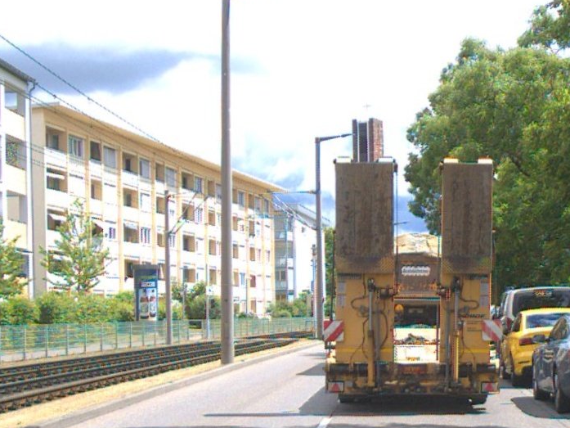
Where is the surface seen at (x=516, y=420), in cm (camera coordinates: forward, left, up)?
(1767, -315, -267)

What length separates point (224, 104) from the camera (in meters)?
36.0

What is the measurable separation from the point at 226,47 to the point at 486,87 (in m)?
9.04

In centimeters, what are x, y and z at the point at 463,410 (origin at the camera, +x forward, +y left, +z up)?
(1920, -263, -275)

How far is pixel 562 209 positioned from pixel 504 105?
431 cm

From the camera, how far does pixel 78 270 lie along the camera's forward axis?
256ft

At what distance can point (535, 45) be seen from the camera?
43.0 m

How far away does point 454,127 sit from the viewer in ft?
136

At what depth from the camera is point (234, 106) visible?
36047 mm

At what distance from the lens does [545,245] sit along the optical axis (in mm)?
39446

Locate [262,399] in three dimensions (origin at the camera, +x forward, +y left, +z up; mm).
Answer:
(21472, 374, -2878)

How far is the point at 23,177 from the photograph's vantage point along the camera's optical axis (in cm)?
7229

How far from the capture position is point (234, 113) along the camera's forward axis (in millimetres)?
36147

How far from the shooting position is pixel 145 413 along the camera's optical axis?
1915 cm

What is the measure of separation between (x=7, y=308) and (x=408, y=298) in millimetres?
32870
